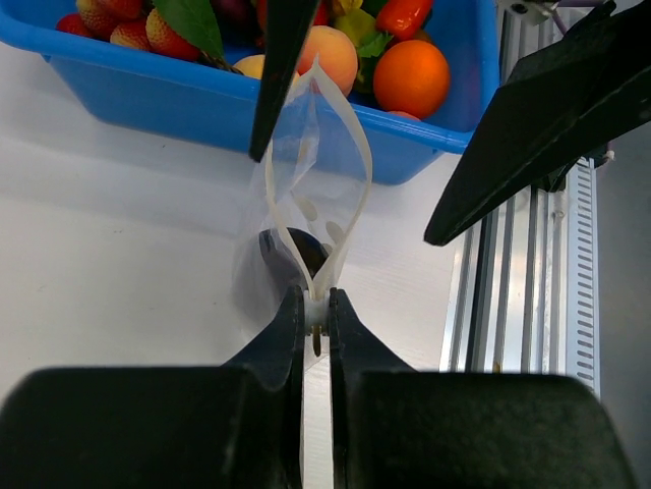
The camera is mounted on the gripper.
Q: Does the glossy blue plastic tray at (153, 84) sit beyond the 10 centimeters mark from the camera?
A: yes
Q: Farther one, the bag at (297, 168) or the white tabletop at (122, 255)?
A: white tabletop
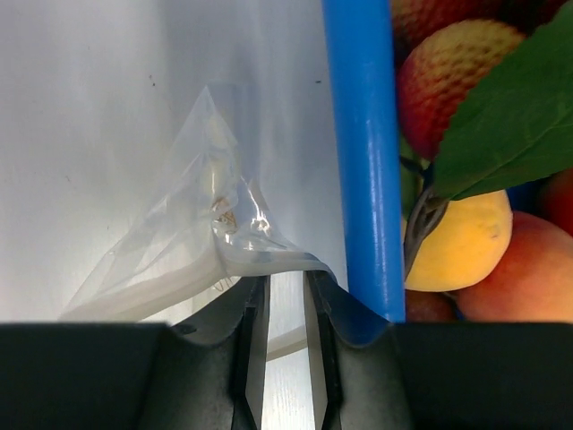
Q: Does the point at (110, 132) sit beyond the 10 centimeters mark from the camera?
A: yes
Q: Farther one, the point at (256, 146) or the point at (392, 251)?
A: point at (256, 146)
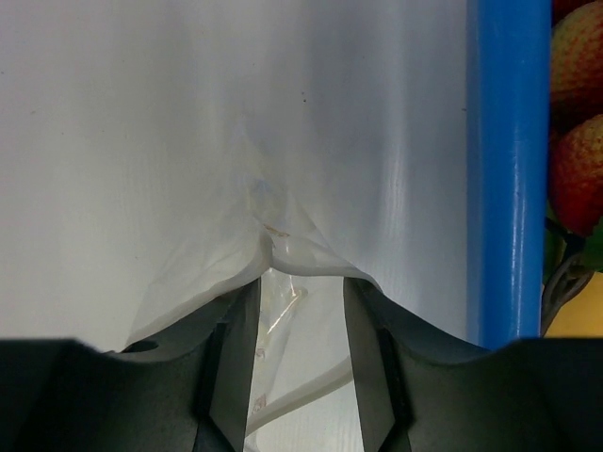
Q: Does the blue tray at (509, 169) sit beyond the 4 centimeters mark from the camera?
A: yes
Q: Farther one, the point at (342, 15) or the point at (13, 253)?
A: point at (13, 253)
